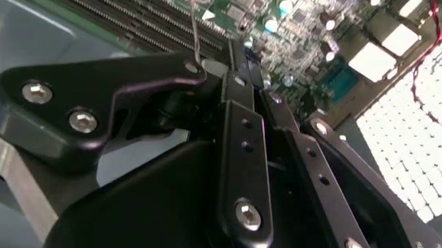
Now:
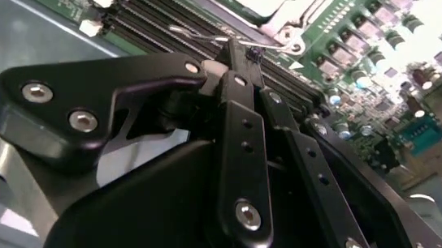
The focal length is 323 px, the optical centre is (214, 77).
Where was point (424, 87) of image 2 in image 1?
[328, 27]
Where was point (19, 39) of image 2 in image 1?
out of view
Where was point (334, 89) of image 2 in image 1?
[249, 38]
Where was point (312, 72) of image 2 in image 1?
[224, 21]
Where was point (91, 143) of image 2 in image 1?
on the gripper
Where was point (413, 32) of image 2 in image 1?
out of view
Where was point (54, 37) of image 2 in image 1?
out of view
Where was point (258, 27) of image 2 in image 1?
out of view
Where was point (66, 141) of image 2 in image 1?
on the gripper
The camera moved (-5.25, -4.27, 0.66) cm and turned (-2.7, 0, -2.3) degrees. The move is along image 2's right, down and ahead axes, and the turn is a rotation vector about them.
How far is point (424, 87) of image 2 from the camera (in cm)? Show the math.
Match in image 1: (328, 27)
Lens distortion: small
Without the rotation = (328, 27) rotated by (2.7, 0, 2.3) degrees = (331, 16)
Disparity in x = 331 - 424 = -93 px
Pixels from centre = 331 - 214 = 117 px
Depth = (focal length * move right - pixels from centre * move ahead) / disparity = (323 * (-5.25) - 117 * 0.66) / (-93) = (-1695.75 - 77.22) / (-93) = -1772.97 / (-93) = 19.1 cm
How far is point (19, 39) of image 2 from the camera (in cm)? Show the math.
Match in image 1: out of view, so can't triangulate
Estimated depth ≈ 16.9 cm
